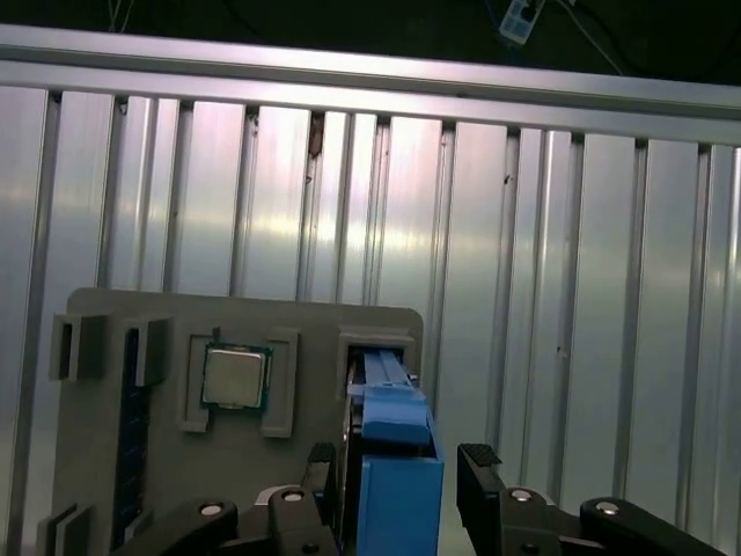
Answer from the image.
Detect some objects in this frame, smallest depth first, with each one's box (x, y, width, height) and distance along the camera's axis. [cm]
- blue plastic block: [357, 412, 86, 144], 11.3 cm
- blue plastic block: [361, 351, 70, 95], 11.8 cm
- computer processor chip: [201, 344, 69, 65], 25.2 cm

